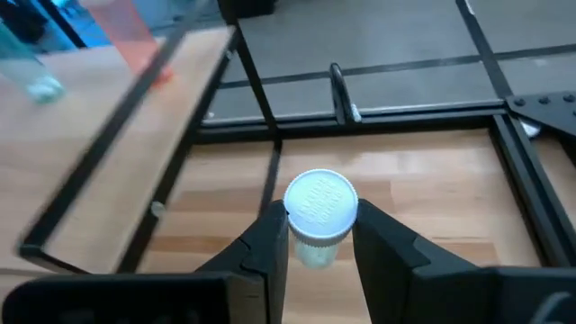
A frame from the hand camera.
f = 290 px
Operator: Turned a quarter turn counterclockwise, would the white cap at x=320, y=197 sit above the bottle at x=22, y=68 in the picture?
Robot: yes
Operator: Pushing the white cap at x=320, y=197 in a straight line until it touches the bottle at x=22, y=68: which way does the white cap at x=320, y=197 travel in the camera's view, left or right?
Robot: left
